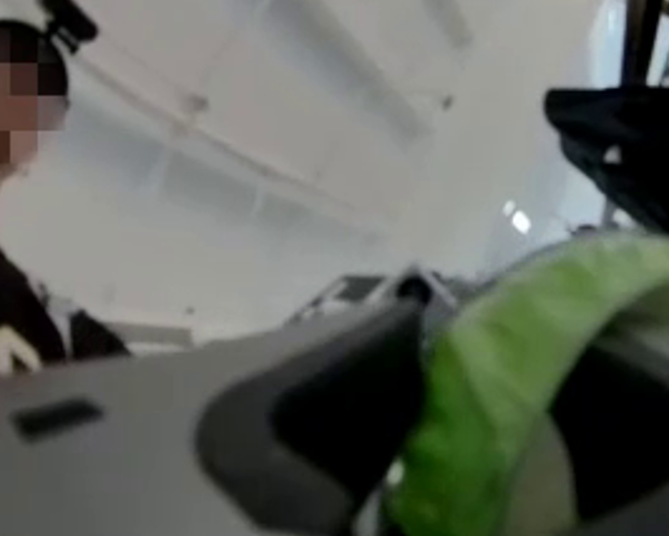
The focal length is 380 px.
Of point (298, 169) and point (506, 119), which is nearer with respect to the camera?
point (298, 169)

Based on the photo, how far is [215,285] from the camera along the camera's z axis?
12.094 feet

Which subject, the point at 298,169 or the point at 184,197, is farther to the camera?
the point at 298,169

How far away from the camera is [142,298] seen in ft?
10.619

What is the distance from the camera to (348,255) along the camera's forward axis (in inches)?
193.74

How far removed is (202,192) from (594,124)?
3.021 metres

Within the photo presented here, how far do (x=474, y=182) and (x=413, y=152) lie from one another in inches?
37.19

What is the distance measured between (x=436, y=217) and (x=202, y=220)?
281.1cm

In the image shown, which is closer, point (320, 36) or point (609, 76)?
point (320, 36)

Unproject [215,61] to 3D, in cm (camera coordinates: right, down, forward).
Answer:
(-97.6, -142.6, 263.6)

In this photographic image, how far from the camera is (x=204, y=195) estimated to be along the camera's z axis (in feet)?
10.352

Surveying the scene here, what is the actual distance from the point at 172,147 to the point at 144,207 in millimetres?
510

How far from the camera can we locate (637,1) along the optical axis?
1.316 ft

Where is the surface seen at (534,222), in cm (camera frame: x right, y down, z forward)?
(246.2, -45.2, 435.1)

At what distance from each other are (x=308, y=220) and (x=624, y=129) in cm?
371.9

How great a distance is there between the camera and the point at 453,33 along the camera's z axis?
4.210 meters

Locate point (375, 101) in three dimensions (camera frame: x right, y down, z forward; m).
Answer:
(0.387, -1.801, 3.958)

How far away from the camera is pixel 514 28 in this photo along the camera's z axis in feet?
12.969

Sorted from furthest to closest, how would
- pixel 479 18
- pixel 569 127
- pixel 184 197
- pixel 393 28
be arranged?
1. pixel 479 18
2. pixel 393 28
3. pixel 184 197
4. pixel 569 127

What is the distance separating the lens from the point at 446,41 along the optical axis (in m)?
4.191

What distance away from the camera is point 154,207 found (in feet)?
9.605

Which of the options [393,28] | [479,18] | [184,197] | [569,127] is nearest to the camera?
[569,127]

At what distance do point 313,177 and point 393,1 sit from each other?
206.6cm
